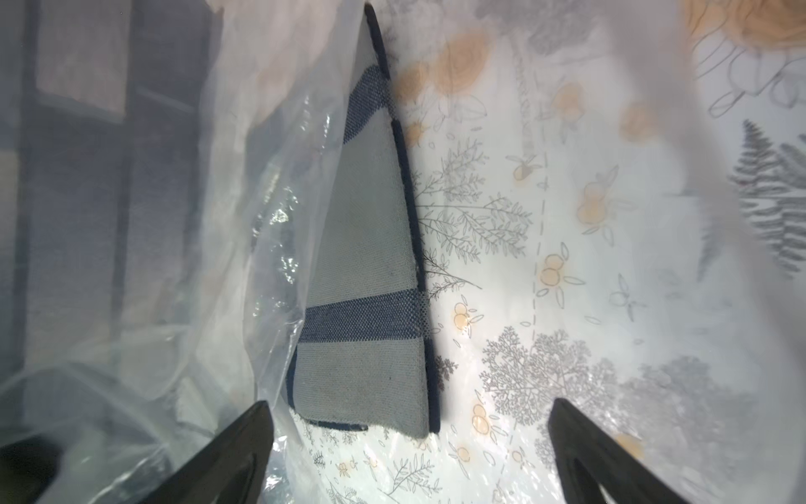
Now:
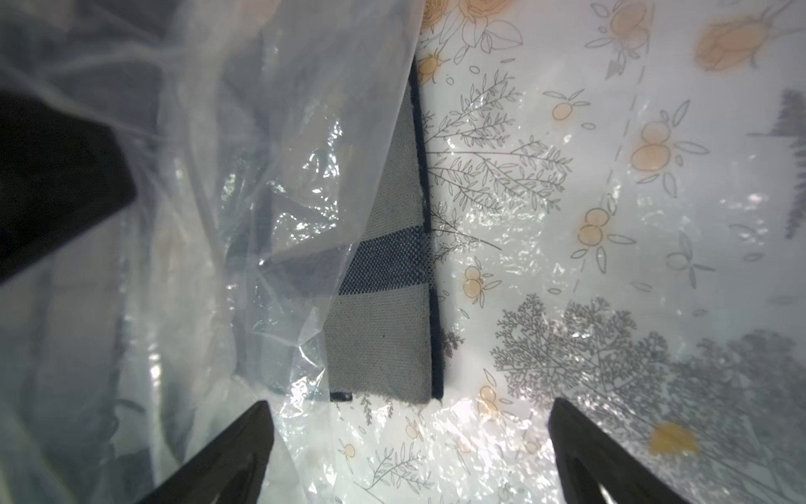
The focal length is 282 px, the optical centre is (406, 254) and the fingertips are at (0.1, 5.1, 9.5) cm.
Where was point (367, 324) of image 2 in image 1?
[377, 367]
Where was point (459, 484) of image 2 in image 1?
[462, 488]
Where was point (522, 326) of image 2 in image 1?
[502, 353]
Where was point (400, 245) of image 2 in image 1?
[399, 303]
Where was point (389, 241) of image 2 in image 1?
[390, 299]
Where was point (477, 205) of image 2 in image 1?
[460, 251]
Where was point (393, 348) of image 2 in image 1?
[397, 390]
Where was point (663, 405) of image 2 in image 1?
[616, 419]
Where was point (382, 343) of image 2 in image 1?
[389, 384]
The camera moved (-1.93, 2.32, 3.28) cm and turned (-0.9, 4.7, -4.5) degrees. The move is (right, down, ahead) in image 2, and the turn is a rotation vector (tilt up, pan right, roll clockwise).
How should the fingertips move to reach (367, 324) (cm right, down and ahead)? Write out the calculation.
Same point in image 1: (377, 367)
Lens distortion: small, but non-square pixels can throw off triangulation
Depth ≈ 18.5 cm
Right of the camera ≈ -2.5 cm
Down from the camera ≈ 4.3 cm
Offset = (right, down, depth) - fingertips = (-2.5, 4.3, 18.5) - (0.1, 5.1, 9.5) = (-2.6, -0.8, 9.0) cm
Would closing now pinch that exact spot? no
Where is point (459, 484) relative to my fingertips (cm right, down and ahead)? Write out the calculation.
Same point in image 1: (462, 488)
Lens distortion: small
Corrected for the turn = (462, 488) rotated by (0.9, -4.7, 4.5) degrees = (420, 481)
Shift in x = 420 - 459 = -39 px
Pixels from centre = 420 - 406 = 14 px
Depth = (focal length · move right - pixels from centre · move ahead) / shift = (282 · (-1.93) - 14 · 3.28) / (-39) = (-544.26 - 45.92) / (-39) = -590.18 / (-39) = 15.1 cm
Right of the camera ≈ 2.8 cm
Down from the camera ≈ 11.5 cm
Offset = (right, down, depth) - fingertips = (2.8, 11.5, 15.1) - (0.1, 5.1, 9.5) = (2.7, 6.4, 5.6) cm
Would closing now pinch that exact spot? no
